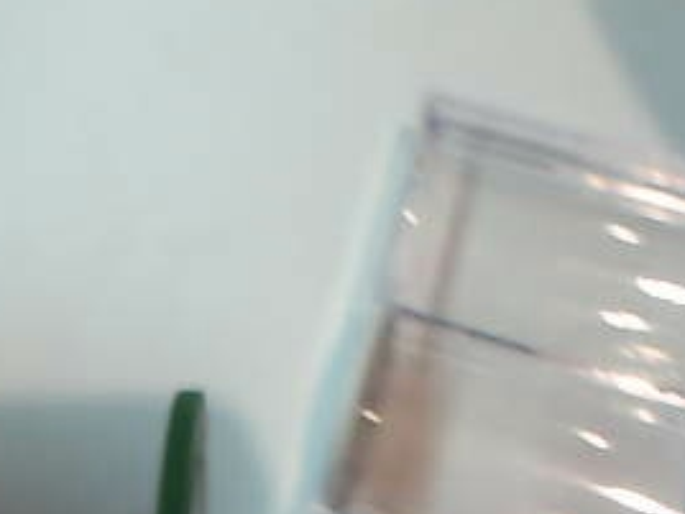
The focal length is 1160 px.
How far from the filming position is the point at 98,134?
257 mm

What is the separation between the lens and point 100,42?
261mm

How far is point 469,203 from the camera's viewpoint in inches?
9.91

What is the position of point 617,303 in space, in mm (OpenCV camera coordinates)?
(57, 9, 247)

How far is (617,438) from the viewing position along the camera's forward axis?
241 mm

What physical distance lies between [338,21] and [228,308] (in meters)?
0.07

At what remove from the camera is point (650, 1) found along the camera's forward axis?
10.24 inches

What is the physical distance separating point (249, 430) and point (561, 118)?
0.10 m

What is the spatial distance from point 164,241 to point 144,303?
1.4 centimetres

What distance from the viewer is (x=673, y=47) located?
258 mm

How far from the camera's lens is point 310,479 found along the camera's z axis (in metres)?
0.24

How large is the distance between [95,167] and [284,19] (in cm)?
5.5

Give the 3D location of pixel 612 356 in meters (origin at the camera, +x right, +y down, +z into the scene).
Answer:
(0.055, 0.020, 0.245)

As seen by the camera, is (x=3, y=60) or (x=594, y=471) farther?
(x=3, y=60)

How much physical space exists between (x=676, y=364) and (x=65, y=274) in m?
0.13

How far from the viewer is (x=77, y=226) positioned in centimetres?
25.3

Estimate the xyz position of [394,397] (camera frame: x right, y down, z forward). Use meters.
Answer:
(0.011, 0.029, 0.244)

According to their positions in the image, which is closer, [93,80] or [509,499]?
[509,499]

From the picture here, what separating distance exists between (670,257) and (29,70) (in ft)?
0.48

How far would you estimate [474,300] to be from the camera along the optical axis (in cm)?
24.7
